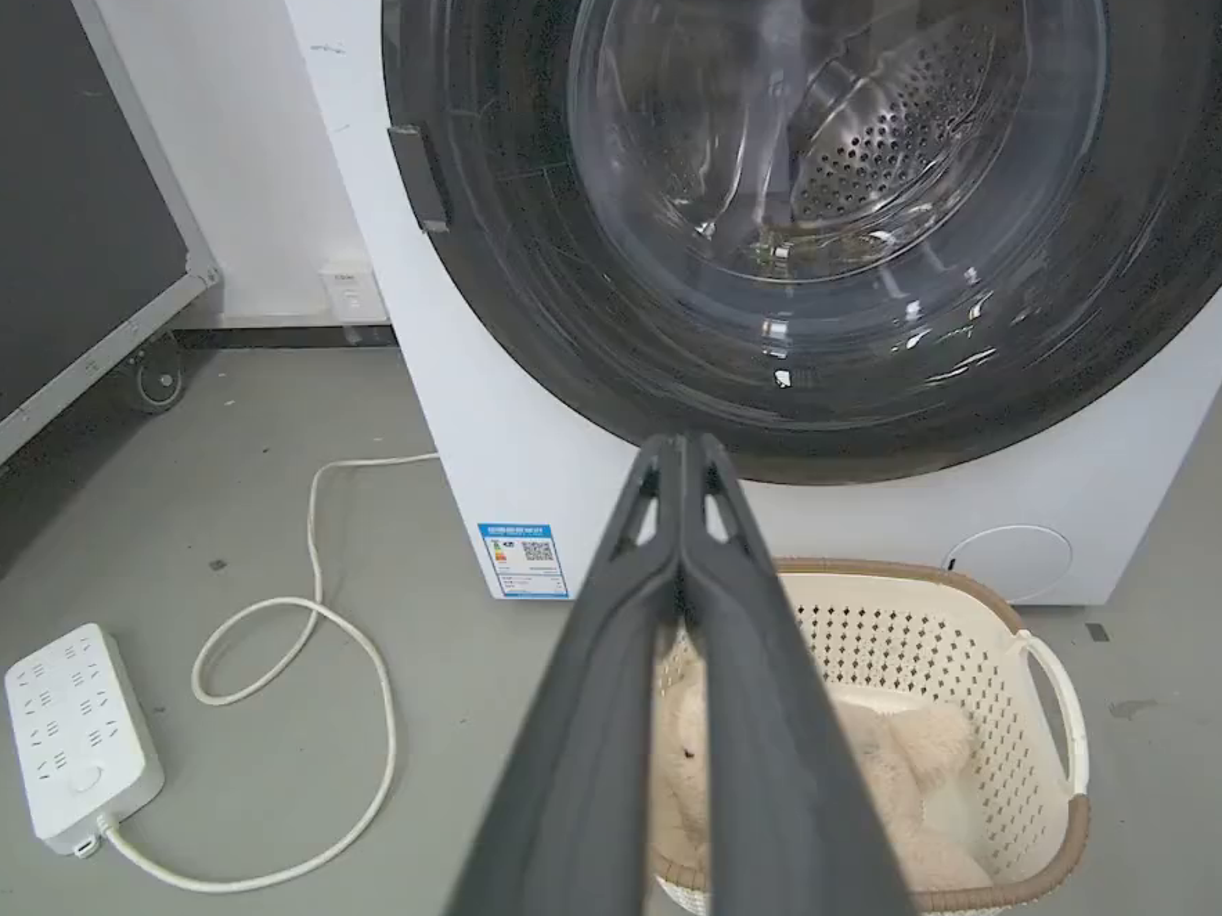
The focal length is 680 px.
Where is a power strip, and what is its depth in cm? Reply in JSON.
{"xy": [93, 774], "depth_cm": 56.9}
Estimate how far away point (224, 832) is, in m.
0.55
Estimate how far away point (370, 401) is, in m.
1.04
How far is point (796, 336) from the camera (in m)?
0.49
